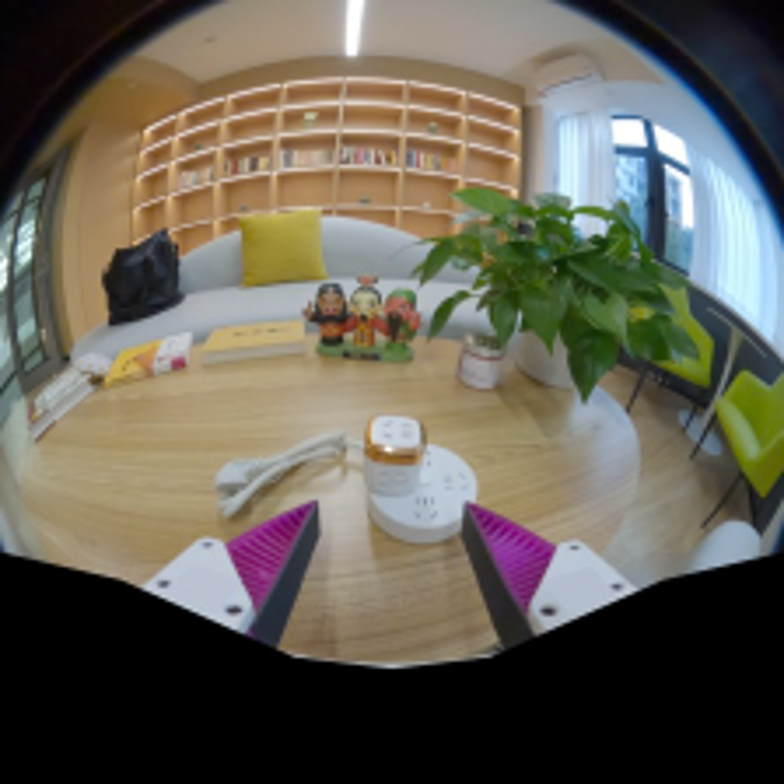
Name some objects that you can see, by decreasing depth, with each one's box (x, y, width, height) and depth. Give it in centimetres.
- yellow cushion: [238, 210, 91, 77], 118.4 cm
- grey sofa: [70, 217, 420, 143], 110.0 cm
- yellow book: [200, 322, 104, 42], 52.9 cm
- colorful cartoon figurine: [301, 284, 49, 73], 50.4 cm
- colorful cartoon figurine: [378, 287, 42, 73], 50.3 cm
- colorful cartoon figurine: [346, 276, 36, 78], 49.7 cm
- yellow book: [105, 332, 87, 56], 46.4 cm
- glass candle jar: [458, 332, 46, 56], 44.1 cm
- green potted plant: [413, 189, 287, 213], 28.2 cm
- white power cord: [214, 430, 146, 88], 24.5 cm
- white round power strip: [368, 444, 108, 98], 23.8 cm

